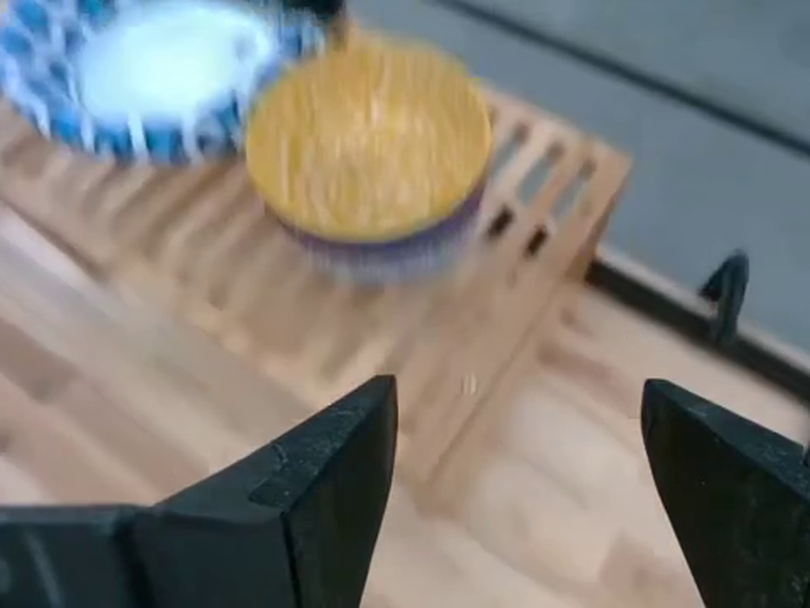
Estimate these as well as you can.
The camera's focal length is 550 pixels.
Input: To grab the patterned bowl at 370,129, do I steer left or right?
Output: left
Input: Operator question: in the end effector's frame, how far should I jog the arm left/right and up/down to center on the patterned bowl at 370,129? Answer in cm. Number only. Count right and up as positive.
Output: (-6.3, 4.3)
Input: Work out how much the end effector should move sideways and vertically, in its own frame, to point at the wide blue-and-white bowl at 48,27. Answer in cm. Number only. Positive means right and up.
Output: (-27.8, 10.0)
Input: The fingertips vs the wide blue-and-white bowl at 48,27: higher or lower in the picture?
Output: lower
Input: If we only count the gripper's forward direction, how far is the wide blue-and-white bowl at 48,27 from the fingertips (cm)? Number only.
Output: 28.2
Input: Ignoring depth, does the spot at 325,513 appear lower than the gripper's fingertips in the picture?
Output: yes
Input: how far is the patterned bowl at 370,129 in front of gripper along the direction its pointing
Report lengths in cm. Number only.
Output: 19.5
